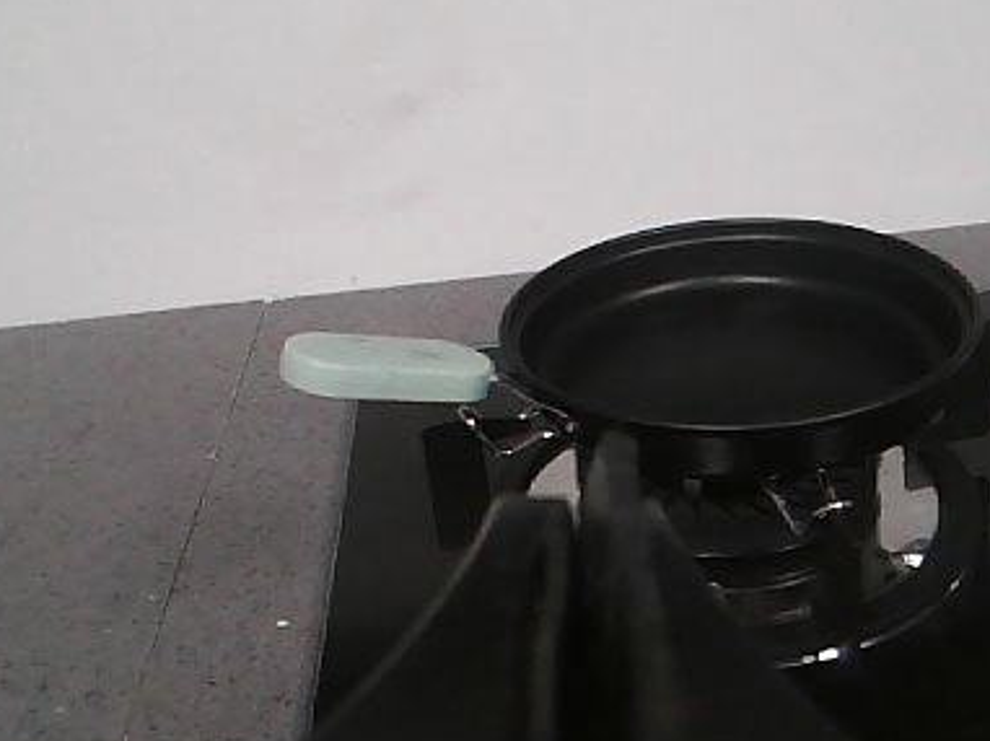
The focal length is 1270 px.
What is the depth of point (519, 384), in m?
0.407
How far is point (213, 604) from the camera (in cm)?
46.1
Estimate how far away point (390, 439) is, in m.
0.559
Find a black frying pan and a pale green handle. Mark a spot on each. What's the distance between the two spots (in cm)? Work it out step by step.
Black frying pan: pixel (752, 345), depth ~ 47.7 cm
Pale green handle: pixel (325, 364), depth ~ 28.3 cm
Offset in the image plane ~ 12.0 cm
Depth offset = 47.7 - 28.3 = 19.4 cm
Total distance = sqrt(offset in the image plane**2 + depth offset**2) = sqrt(12.0**2 + 19.4**2) = 22.8 cm
